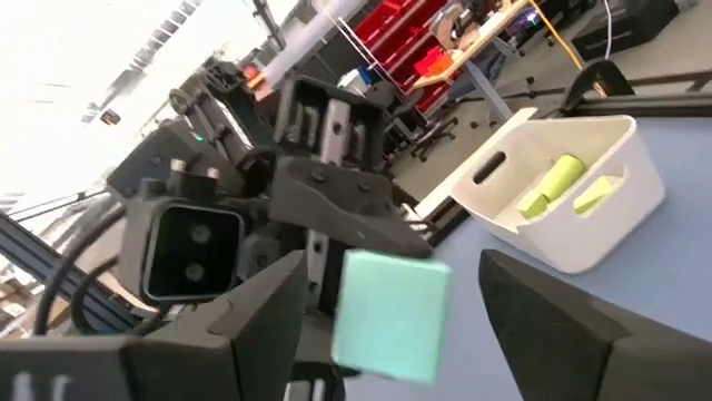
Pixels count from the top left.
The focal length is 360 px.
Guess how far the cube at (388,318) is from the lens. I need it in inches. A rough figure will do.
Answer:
about 4 inches
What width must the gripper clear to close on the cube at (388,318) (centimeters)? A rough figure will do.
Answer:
about 3 centimeters
